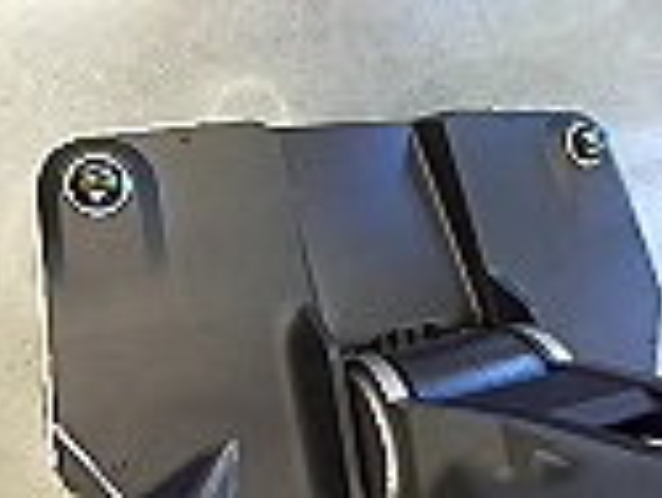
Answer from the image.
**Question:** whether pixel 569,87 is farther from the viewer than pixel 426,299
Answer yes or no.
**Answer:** yes

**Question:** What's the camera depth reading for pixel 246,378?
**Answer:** 407 mm

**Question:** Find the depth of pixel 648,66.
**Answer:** 1138 mm

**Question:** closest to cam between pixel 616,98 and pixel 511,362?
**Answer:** pixel 511,362

